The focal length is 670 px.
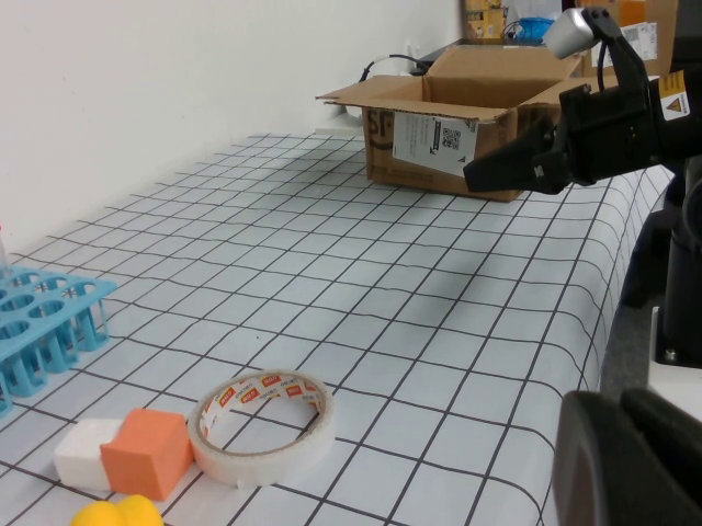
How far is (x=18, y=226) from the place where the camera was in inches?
30.88

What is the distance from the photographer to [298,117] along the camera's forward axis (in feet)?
4.434

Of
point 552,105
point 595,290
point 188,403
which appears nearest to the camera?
point 188,403

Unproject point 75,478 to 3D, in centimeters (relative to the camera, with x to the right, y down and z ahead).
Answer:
(-16.1, 12.2, 39.1)

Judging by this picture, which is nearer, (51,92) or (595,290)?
(595,290)

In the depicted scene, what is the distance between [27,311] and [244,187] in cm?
43.5

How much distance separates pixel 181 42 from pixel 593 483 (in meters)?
1.022

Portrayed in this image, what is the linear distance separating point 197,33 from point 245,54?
12.8 centimetres

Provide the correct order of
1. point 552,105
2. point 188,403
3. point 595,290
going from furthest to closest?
point 552,105
point 595,290
point 188,403

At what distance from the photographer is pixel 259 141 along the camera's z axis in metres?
1.140

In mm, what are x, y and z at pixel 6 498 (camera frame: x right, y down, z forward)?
(-204, 135, 394)

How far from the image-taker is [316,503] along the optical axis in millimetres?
367

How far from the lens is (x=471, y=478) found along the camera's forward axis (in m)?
0.376

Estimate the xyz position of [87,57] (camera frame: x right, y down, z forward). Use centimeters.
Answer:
(-33.4, -26.6, 84.5)

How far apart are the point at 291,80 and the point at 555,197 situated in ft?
2.297

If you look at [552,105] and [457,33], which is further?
[457,33]

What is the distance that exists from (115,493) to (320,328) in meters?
0.207

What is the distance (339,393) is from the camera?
1.502 ft

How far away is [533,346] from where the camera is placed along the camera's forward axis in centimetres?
49.1

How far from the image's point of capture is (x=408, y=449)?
401mm

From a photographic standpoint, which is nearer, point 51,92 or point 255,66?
point 51,92

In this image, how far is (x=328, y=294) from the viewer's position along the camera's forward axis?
0.595 m

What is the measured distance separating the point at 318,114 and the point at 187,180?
528 mm
